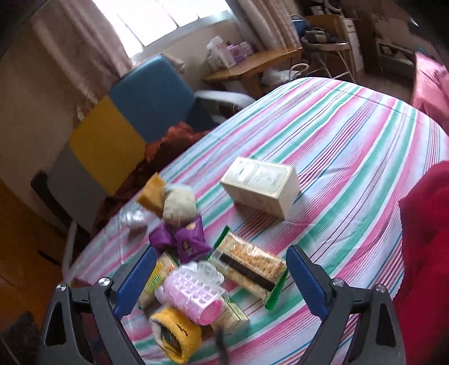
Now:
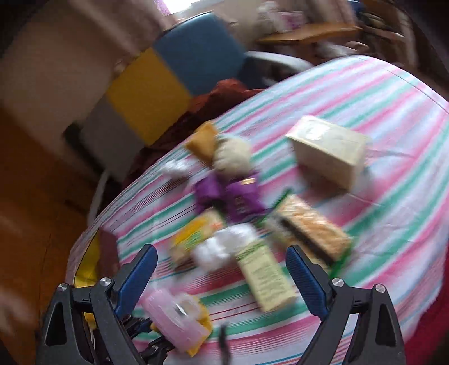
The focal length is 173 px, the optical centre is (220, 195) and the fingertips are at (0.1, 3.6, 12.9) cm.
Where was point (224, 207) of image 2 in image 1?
[175, 252]
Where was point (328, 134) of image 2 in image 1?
[255, 172]
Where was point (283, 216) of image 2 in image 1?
[224, 252]
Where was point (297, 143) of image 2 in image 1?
[228, 186]
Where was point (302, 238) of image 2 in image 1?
[241, 269]
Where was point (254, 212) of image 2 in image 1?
[200, 253]
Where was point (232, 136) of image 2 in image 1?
[177, 186]
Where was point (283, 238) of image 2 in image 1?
[226, 272]
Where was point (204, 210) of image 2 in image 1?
[160, 256]
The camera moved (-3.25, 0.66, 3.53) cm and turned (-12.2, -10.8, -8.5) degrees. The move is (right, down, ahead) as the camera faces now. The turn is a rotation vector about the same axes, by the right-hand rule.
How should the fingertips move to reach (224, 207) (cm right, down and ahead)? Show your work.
Match in image 1: (175, 252)
Lens distortion: too large to triangulate
Estimated depth ≈ 24.0 cm
Right of the camera = (x − centre x) × depth / focal length = (224 − 220) × 24.0 / 173 = 0.6 cm
Down from the camera = (y − centre y) × depth / focal length = (207 − 195) × 24.0 / 173 = 1.7 cm
From the fingertips = (right, down, depth) − fingertips = (0.6, 1.7, 24.0) − (0.1, 3.6, 12.9) = (0.5, -1.9, 11.1) cm
Would the fingertips close on that exact spot? no
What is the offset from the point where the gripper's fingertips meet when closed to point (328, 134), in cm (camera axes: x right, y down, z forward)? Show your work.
Match in image 1: (255, 172)
Lens distortion: too large to triangulate
Estimated depth ≈ 16.2 cm
Right of the camera ≈ 12.5 cm
Down from the camera ≈ -7.1 cm
From the fingertips = (right, down, depth) − fingertips = (12.5, -7.1, 16.2) − (0.1, 3.6, 12.9) = (12.4, -10.7, 3.3) cm
Would the fingertips close on that exact spot? no
